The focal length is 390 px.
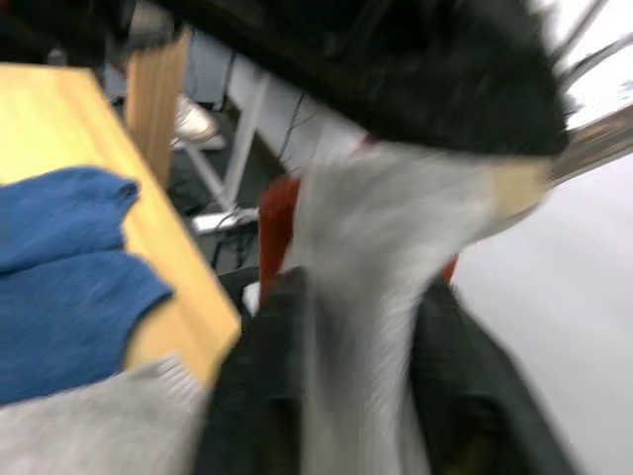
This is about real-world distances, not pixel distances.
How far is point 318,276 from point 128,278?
0.693 ft

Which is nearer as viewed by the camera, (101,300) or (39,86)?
(101,300)

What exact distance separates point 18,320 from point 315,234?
0.212 meters

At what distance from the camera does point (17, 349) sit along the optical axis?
0.204 meters

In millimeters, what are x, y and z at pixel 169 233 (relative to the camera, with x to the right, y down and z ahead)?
(-118, -2, 305)

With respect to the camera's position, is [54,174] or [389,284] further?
[54,174]

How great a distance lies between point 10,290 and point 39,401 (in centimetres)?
7.6

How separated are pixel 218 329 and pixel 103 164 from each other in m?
0.190

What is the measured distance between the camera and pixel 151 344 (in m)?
0.234

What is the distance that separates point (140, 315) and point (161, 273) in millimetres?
36

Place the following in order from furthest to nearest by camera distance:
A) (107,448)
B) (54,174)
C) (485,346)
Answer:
(54,174) > (107,448) > (485,346)

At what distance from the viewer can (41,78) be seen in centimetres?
39.7

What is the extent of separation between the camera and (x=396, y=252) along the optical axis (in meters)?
0.073

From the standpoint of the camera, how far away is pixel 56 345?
0.212 m

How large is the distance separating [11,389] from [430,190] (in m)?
0.228

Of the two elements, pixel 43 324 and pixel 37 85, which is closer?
pixel 43 324

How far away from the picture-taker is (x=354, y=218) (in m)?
0.083

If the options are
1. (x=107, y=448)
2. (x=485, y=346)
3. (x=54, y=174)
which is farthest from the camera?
(x=54, y=174)

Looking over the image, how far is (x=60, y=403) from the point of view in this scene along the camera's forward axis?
0.192m

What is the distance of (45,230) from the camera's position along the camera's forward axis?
0.259m

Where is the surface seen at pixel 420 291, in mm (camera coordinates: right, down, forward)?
(19, 10, 70)

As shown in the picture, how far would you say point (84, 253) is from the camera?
0.867ft

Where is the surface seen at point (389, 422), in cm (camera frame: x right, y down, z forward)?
(1.2, 3.2, 6.5)
